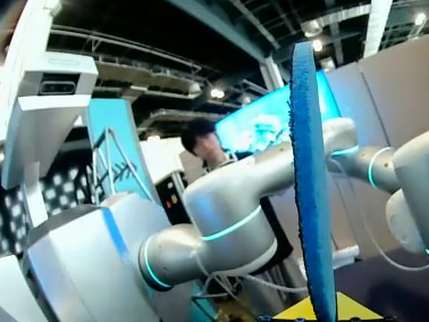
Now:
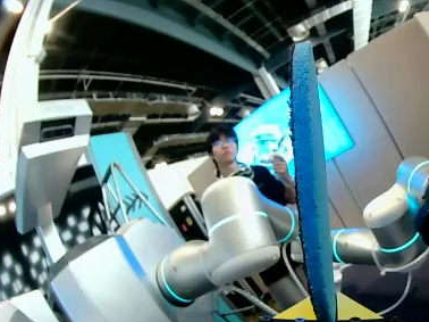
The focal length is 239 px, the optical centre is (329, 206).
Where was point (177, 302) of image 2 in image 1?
[158, 286]
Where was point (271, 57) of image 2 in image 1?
[280, 48]
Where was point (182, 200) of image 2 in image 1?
[170, 177]
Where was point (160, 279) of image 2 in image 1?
[142, 260]
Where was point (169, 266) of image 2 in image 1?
[154, 248]
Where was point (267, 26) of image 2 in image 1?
[281, 17]
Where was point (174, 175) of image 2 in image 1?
[165, 151]
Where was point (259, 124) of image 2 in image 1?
[259, 113]
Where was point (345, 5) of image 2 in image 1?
[362, 9]
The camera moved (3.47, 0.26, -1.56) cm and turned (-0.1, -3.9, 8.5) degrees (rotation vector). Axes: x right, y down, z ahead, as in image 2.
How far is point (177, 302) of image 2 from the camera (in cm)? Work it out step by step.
Same point in image 1: (158, 286)
Lens distortion: too large to triangulate
Depth ≈ 43.6 cm
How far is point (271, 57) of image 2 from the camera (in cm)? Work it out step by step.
Same point in image 1: (280, 48)
Lens distortion: too large to triangulate
Depth ≈ 488.2 cm
